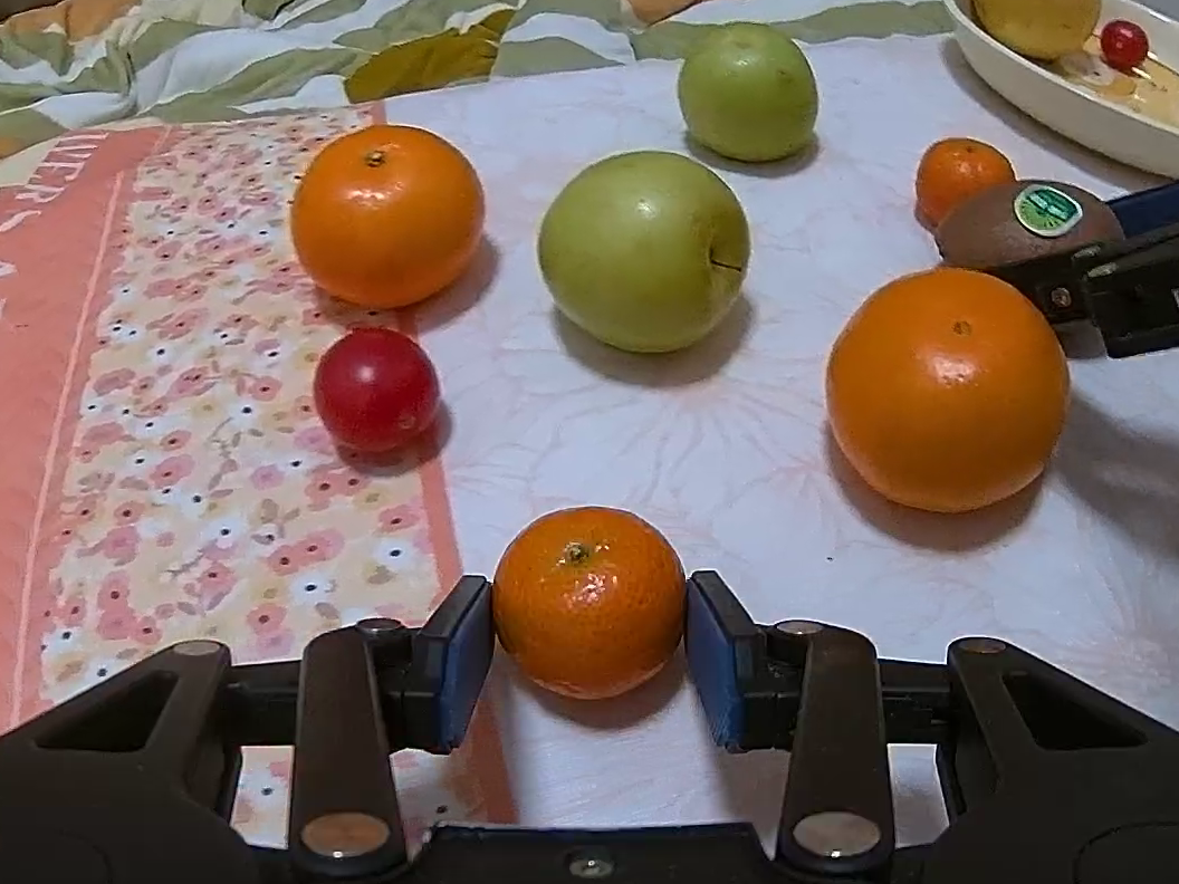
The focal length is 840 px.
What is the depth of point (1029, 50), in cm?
35.8
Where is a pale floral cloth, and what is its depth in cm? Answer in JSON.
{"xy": [1149, 578], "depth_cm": 17.4}
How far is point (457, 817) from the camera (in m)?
0.147
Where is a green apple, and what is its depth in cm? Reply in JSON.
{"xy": [643, 251], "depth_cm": 20.1}
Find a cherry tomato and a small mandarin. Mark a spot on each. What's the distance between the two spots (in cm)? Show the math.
Cherry tomato: pixel (375, 391), depth ≈ 19.5 cm
Small mandarin: pixel (587, 601), depth ≈ 13.9 cm
Gap across the image ≈ 6.3 cm
Depth gap = 19.5 - 13.9 = 5.6 cm
Total distance = √(gap across the image² + depth gap²) = √(6.3² + 5.6²) = 8.4 cm
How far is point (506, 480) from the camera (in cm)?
20.3
